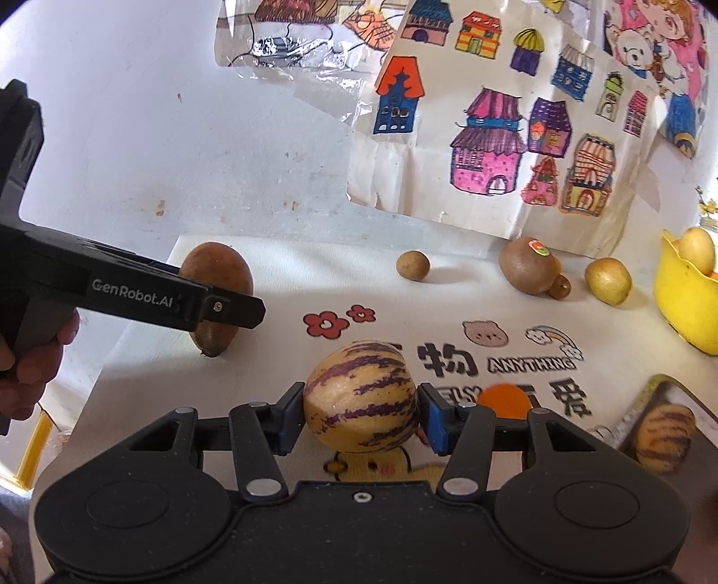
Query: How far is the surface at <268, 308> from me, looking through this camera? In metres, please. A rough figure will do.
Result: About 0.24 metres from the camera.
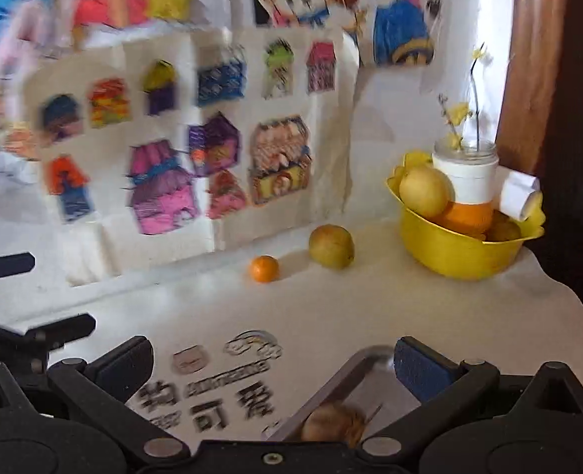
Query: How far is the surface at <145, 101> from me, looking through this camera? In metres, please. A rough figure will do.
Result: About 0.33 metres from the camera.
